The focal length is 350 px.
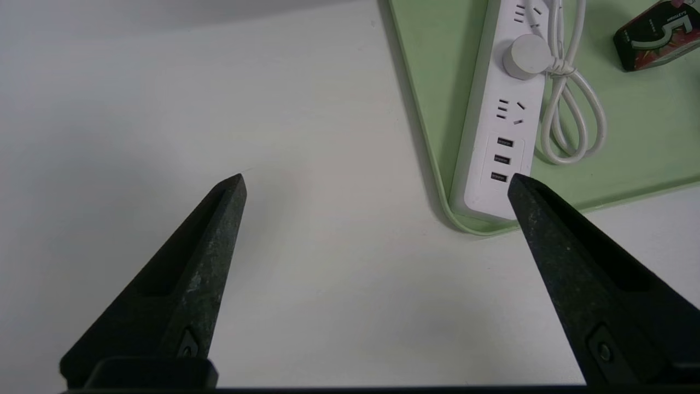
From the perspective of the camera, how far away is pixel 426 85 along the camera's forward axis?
30.5 cm

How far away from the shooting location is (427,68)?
0.307 m

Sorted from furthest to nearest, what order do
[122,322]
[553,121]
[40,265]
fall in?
[553,121]
[40,265]
[122,322]

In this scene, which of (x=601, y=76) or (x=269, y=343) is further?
(x=601, y=76)

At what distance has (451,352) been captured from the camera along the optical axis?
0.279 m

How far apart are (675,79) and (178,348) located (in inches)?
17.50

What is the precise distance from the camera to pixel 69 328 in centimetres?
25.9

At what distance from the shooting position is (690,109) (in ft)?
1.054

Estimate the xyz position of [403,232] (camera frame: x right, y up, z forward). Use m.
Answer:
(0.046, -0.031, 0.289)

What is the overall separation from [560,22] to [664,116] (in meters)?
0.138

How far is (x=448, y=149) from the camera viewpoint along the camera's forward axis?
0.298 m

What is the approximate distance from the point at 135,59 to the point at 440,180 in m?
0.271

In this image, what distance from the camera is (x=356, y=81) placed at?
11.94 inches

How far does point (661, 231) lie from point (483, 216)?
6.87 inches

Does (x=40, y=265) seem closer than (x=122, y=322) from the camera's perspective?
No

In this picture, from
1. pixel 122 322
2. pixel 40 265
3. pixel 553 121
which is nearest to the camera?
pixel 122 322

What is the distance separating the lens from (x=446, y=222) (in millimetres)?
292

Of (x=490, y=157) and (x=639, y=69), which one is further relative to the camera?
(x=639, y=69)

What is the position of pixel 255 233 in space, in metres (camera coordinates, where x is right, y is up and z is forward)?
(-0.072, -0.031, 0.279)

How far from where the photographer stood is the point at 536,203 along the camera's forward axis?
106mm

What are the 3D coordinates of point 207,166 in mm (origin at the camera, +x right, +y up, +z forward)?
(-112, 22, 283)

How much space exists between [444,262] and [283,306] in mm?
134

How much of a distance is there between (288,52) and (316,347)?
243 millimetres
